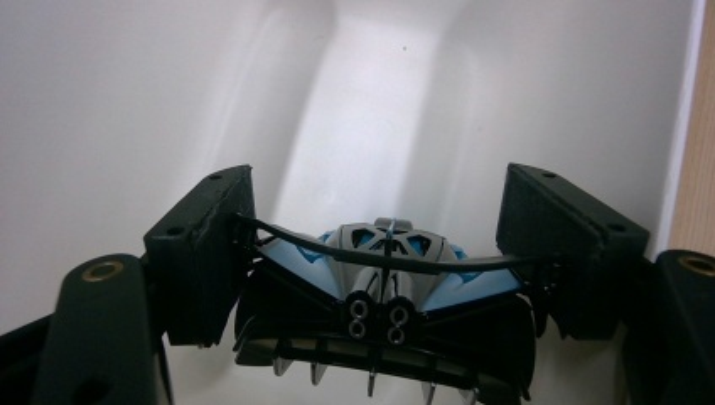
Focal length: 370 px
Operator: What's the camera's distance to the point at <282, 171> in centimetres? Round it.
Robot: approx. 23 centimetres
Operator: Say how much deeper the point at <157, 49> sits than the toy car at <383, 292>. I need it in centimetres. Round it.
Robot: approx. 17 centimetres
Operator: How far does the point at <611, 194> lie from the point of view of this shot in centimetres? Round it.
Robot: approx. 22 centimetres
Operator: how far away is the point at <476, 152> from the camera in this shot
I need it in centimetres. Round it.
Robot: approx. 23 centimetres
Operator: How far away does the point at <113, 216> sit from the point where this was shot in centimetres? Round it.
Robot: approx. 23 centimetres
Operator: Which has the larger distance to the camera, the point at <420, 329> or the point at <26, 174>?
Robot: the point at <26, 174>
